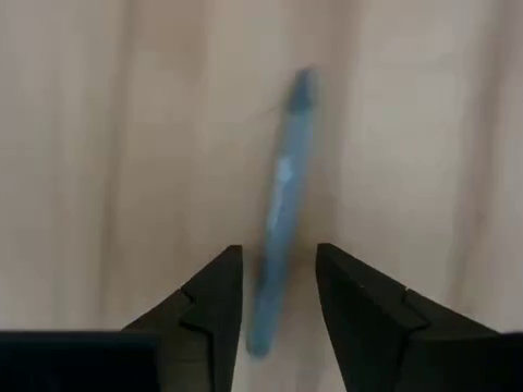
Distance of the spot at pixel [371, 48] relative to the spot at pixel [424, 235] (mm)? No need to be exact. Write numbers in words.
sixty-one millimetres

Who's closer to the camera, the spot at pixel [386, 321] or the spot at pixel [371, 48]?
the spot at pixel [386, 321]

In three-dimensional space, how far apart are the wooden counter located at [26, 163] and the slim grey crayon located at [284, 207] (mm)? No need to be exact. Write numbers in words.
eighty-one millimetres

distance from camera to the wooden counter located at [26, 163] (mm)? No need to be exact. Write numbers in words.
one hundred five millimetres

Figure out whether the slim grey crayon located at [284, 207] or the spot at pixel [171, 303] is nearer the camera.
the spot at pixel [171, 303]

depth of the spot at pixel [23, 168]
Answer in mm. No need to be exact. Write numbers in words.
one hundred five millimetres

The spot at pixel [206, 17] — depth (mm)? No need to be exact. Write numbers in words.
one hundred six millimetres

